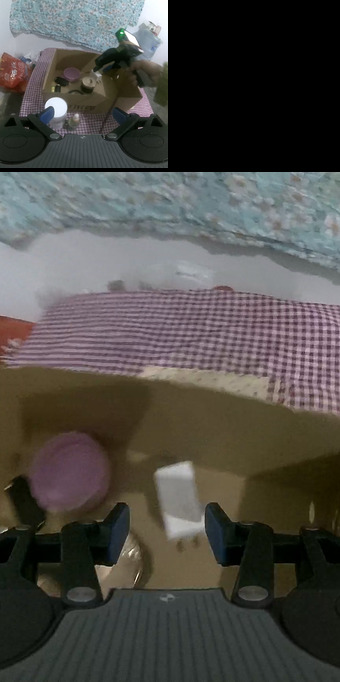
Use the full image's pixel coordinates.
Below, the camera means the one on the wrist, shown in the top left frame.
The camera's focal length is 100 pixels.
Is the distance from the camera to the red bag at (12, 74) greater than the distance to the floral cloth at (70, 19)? No
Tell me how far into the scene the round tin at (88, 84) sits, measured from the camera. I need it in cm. 35
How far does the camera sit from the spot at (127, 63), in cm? 25
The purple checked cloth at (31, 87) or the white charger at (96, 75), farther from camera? white charger
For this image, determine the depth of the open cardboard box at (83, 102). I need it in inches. 10
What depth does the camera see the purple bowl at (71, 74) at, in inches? 16
